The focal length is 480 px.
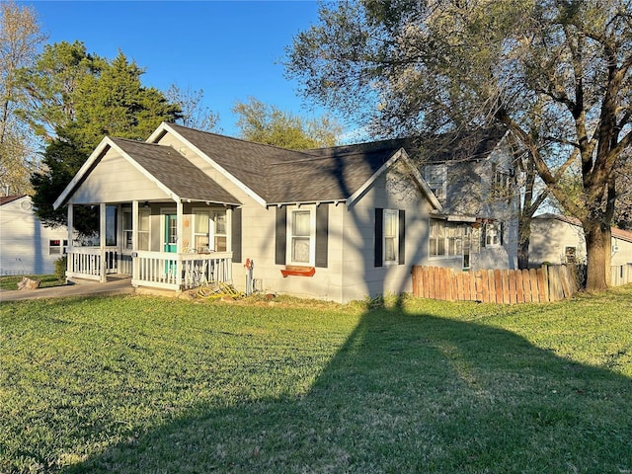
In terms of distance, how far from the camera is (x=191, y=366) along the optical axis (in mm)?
6320

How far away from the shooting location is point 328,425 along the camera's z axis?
423 centimetres

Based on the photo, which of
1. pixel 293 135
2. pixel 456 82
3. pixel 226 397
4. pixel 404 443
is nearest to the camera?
pixel 404 443

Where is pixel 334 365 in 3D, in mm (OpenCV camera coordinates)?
(252, 1775, 6551)

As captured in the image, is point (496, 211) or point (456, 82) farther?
point (496, 211)

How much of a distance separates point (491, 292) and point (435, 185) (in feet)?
20.2

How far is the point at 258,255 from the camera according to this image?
14203 millimetres

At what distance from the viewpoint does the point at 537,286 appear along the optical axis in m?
13.3

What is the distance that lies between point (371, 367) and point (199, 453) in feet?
10.8

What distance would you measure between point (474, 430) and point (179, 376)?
3.49m

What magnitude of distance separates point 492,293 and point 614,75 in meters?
6.59

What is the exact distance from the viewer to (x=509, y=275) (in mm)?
13547

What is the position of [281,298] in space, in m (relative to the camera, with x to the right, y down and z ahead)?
(-0.96, 1.74, 13.38)

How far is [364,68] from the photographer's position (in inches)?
498

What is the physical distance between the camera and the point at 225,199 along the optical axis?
14.0 metres

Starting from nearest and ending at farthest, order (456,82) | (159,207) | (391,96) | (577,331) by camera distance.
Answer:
1. (577,331)
2. (456,82)
3. (391,96)
4. (159,207)

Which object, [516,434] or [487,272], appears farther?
[487,272]

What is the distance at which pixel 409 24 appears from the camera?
38.1ft

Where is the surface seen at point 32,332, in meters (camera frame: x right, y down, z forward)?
(-4.98, 1.67, 8.35)

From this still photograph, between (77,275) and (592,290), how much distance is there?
1680 cm

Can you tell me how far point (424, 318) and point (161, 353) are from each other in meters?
6.61

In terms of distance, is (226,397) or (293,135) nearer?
(226,397)

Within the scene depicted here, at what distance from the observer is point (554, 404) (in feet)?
15.4
